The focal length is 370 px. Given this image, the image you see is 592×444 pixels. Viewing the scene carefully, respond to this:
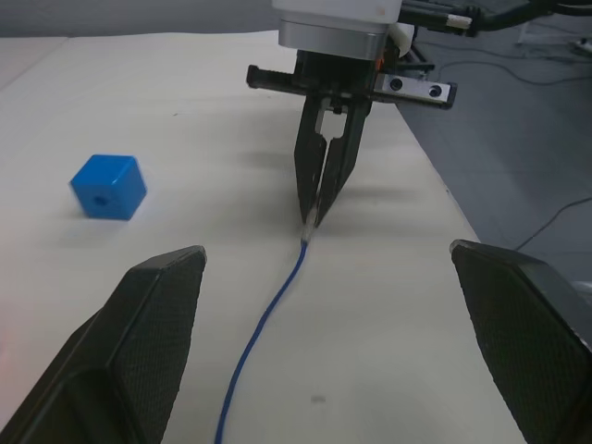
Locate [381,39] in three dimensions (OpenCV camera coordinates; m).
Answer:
(0.034, -0.071, 0.142)

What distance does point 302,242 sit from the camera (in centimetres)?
20.5

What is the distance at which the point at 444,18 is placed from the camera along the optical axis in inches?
6.25

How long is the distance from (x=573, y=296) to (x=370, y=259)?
13.4 centimetres

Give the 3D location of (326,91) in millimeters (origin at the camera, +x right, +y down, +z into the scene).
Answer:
(16, -68, 191)

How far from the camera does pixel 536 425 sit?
66mm

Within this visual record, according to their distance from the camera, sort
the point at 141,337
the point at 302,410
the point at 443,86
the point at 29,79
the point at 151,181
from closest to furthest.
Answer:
the point at 141,337
the point at 302,410
the point at 443,86
the point at 151,181
the point at 29,79

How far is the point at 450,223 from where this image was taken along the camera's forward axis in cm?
21.9

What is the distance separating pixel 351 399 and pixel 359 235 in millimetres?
93

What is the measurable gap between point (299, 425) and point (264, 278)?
72 millimetres

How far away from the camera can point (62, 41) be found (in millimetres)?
512

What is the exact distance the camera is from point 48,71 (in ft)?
1.395

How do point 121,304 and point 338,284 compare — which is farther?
point 338,284

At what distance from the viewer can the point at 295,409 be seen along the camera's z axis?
5.57 inches

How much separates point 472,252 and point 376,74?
0.124 metres

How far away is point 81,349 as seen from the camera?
5.7cm
